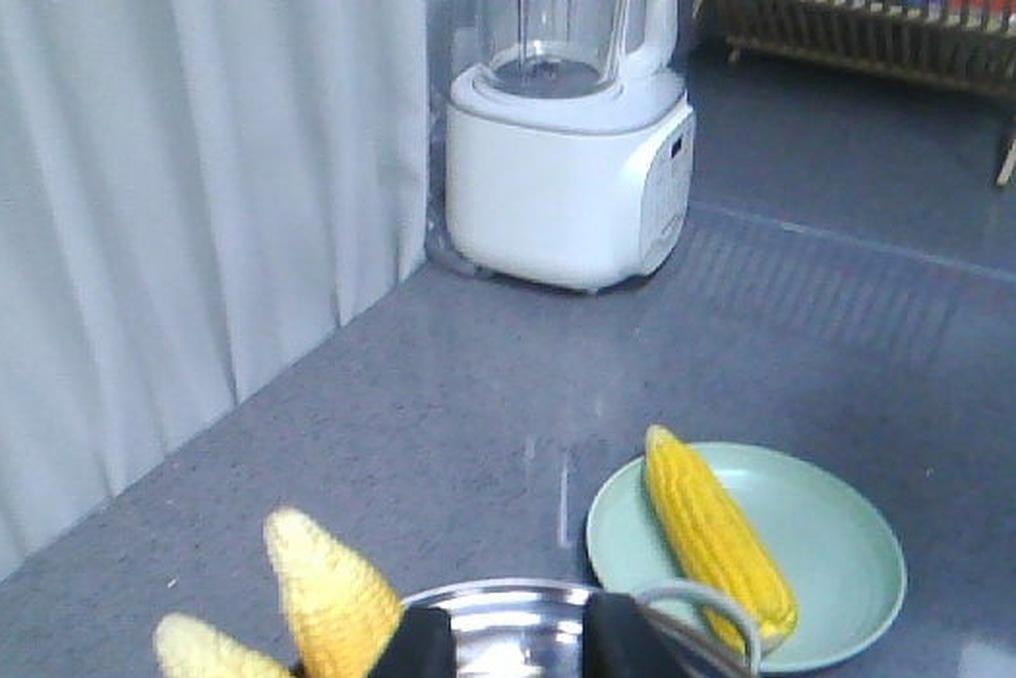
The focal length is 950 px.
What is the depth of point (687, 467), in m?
0.642
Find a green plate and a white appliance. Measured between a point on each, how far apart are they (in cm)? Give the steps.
Green plate: pixel (835, 547), depth ~ 64.6 cm
White appliance: pixel (571, 117), depth ~ 80.8 cm
Offset in the image plane ~ 38.1 cm
Depth offset = 80.8 - 64.6 = 16.2 cm
Total distance = sqrt(offset in the image plane**2 + depth offset**2) = sqrt(38.1**2 + 16.2**2) = 41.4 cm
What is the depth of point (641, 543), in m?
0.645
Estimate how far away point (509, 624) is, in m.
0.472
